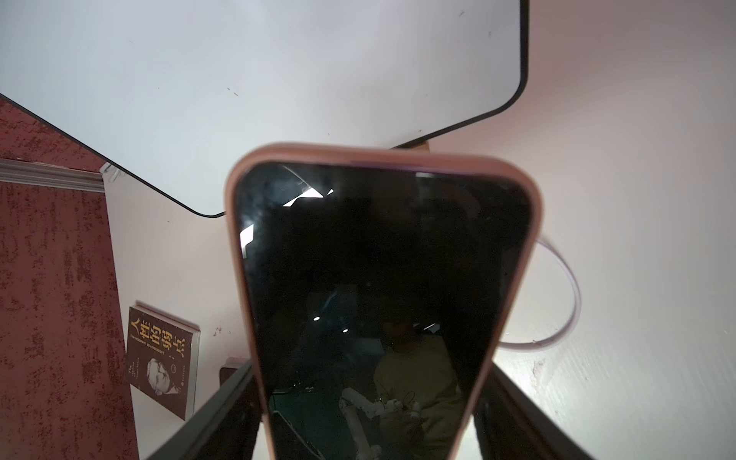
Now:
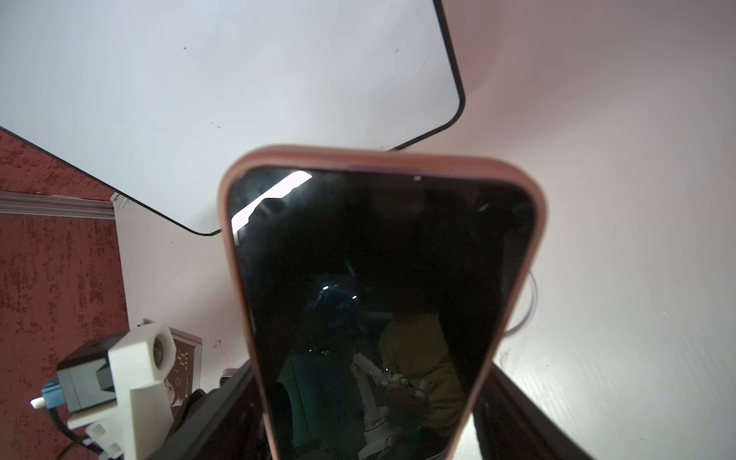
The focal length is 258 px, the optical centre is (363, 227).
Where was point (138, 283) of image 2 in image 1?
[131, 262]
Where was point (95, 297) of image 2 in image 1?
[83, 274]
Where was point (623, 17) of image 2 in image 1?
out of view
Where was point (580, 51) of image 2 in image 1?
[651, 36]
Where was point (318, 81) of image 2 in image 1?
[362, 47]
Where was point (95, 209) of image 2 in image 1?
[82, 180]
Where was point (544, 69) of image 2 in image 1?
[606, 55]
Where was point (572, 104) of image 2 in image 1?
[636, 96]
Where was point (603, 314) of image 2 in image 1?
[652, 329]
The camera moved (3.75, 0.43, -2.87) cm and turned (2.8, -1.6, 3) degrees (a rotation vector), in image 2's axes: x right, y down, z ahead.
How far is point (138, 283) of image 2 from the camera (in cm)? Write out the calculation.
In image 1: (131, 262)
Lens distortion: small
With the camera's turn undone = (131, 262) rotated by (-2.8, 1.6, -3) degrees = (144, 286)
Disparity in x = 144 - 138 = 6 px, too small to triangulate
Depth by eye ≈ 60.7 cm
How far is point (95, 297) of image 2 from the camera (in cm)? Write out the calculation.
In image 1: (83, 274)
Lens distortion: small
With the camera's turn undone = (83, 274) rotated by (-2.8, 1.6, -3) degrees = (98, 300)
Disparity in x = 98 - 95 = 3 px, too small to triangulate
Depth by eye ≈ 63.5 cm
